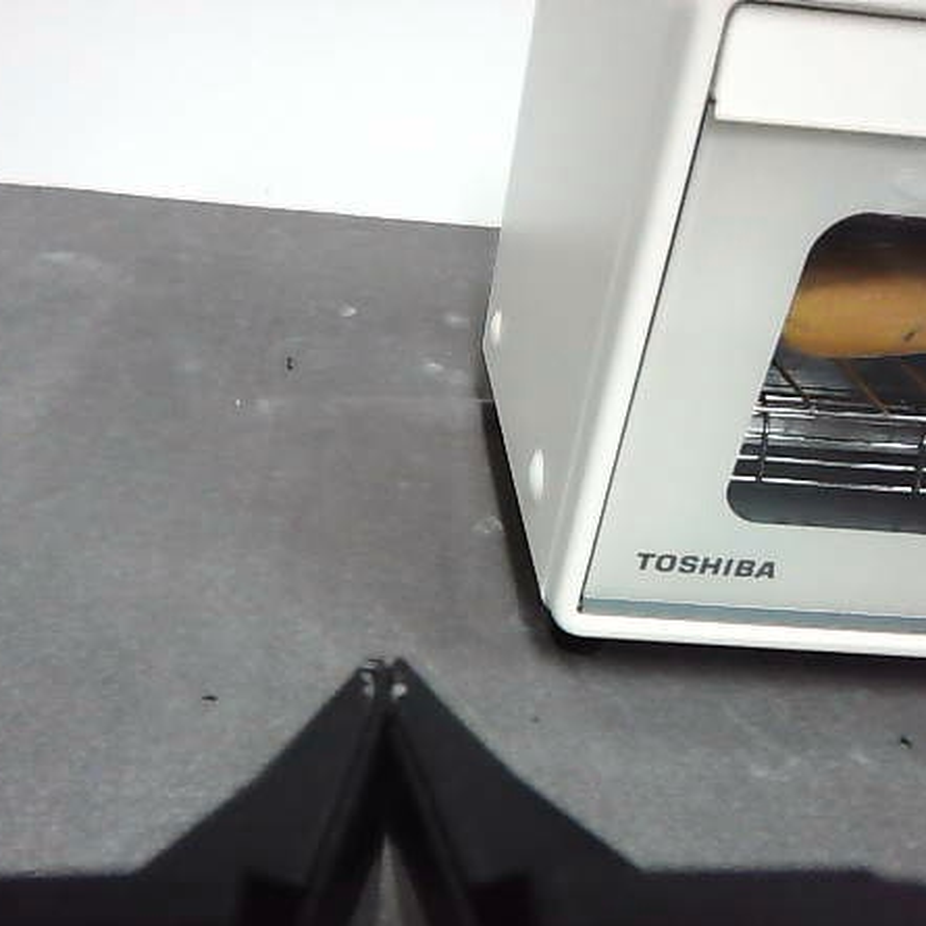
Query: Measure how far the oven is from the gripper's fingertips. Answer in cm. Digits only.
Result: 15.3
